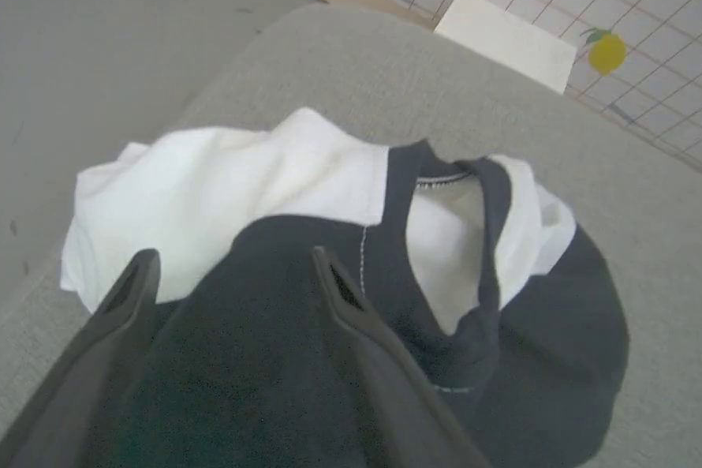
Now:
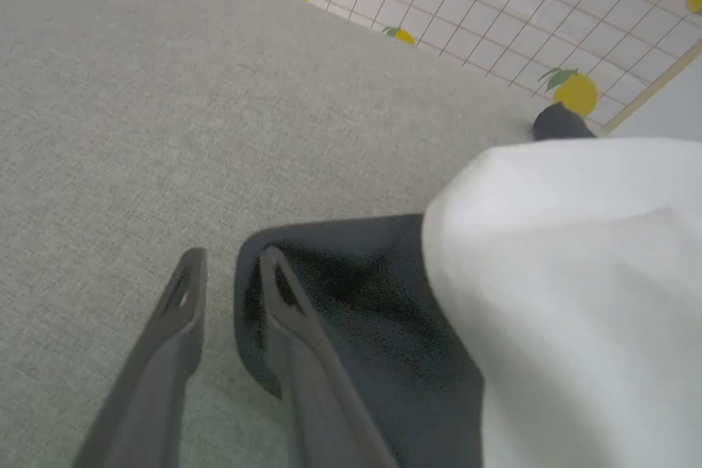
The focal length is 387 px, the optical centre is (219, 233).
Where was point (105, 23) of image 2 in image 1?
hidden
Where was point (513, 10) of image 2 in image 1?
out of view
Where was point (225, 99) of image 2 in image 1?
hidden
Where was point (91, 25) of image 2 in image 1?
hidden
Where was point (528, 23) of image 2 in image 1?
out of view
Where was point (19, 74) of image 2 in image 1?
hidden
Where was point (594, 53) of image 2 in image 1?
out of view
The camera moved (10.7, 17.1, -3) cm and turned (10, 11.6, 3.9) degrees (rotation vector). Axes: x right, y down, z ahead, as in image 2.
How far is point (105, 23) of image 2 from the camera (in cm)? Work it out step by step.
In image 1: hidden, so can't triangulate
Depth ≈ 27.5 cm
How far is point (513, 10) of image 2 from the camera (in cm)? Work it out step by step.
In image 1: out of view, so can't triangulate
Depth ≈ 67.0 cm
